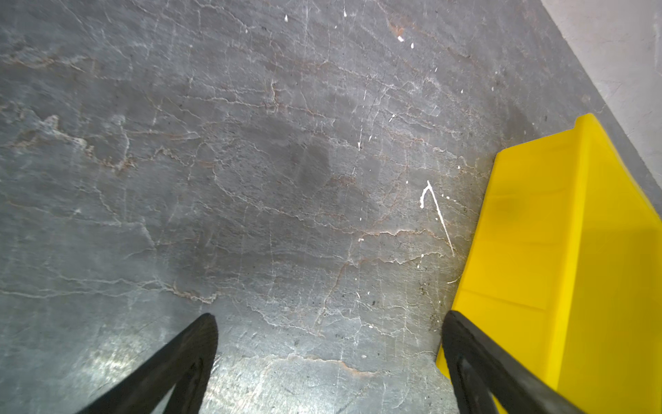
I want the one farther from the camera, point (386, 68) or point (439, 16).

Point (439, 16)

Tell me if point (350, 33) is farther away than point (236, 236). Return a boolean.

True

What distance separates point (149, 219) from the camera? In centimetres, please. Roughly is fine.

Approx. 12 centimetres

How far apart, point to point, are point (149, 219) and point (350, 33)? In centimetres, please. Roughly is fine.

Approx. 19 centimetres

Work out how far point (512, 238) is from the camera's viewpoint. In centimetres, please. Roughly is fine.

Approx. 19 centimetres

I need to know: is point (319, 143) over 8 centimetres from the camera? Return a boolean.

True

